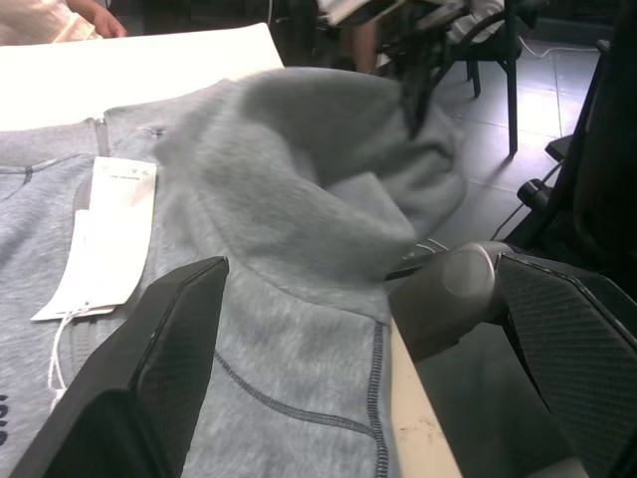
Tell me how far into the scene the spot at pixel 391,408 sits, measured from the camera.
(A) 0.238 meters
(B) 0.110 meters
A
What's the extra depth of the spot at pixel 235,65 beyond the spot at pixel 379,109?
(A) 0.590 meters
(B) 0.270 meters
B
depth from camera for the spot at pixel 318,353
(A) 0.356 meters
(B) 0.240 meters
B
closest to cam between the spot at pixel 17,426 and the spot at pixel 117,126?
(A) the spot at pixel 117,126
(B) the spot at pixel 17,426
B
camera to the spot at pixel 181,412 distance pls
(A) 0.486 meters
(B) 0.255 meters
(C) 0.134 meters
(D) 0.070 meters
D
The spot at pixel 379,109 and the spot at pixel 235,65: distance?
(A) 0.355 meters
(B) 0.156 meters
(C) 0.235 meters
A
